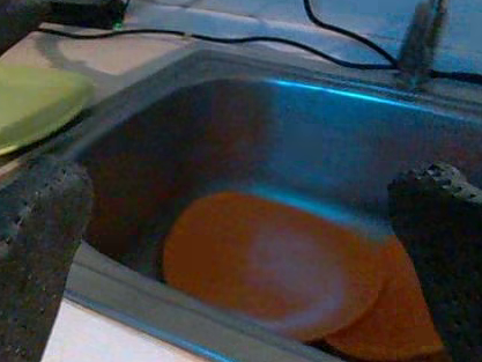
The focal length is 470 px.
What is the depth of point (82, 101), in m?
0.396
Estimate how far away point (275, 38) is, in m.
0.596
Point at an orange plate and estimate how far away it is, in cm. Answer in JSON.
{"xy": [253, 257], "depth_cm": 47.2}
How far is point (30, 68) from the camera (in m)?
0.457
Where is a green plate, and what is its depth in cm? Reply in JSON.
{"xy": [9, 106], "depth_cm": 40.1}
